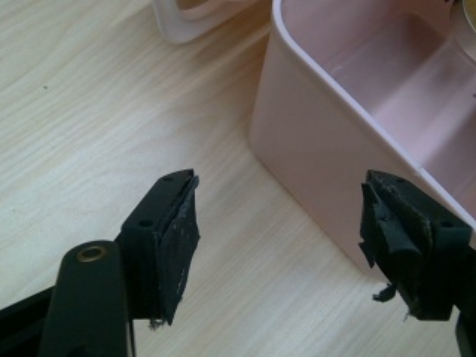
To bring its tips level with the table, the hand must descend 0.11 m.
